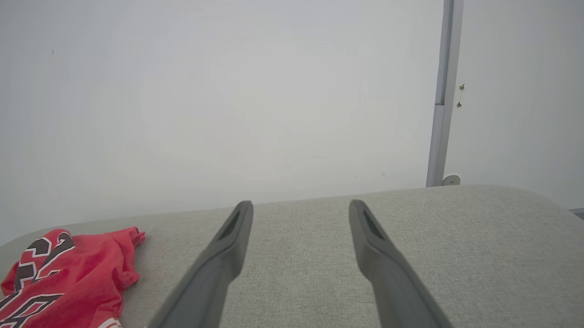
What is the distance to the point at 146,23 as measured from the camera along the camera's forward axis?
455 millimetres

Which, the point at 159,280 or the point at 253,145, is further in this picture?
the point at 253,145

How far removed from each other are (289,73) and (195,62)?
0.626 feet

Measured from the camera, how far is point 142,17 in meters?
0.451

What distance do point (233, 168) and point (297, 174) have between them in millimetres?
153

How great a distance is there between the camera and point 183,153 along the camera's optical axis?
1.864 feet

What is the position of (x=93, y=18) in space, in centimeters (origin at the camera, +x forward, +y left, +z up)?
(45.5, 38.5, 28.4)

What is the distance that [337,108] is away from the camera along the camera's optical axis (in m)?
0.505

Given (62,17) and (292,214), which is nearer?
(292,214)

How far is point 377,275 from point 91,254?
34.3 centimetres

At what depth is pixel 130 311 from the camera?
0.863ft

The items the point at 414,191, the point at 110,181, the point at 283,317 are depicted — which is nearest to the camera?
the point at 283,317

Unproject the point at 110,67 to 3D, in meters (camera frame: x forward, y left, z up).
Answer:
(0.492, 0.376, 0.201)

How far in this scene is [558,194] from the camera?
0.629 meters

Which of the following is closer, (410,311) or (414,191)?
(410,311)

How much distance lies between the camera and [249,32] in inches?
17.89

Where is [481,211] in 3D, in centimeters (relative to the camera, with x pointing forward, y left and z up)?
(32.7, -26.7, -6.7)

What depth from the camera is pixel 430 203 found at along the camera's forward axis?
0.360 metres

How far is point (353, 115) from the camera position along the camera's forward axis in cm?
50.9

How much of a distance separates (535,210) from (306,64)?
17.07 inches

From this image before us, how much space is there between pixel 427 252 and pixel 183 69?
1.720 feet

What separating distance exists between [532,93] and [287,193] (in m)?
0.617

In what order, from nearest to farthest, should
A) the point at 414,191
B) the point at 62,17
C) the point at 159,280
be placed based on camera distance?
1. the point at 159,280
2. the point at 414,191
3. the point at 62,17
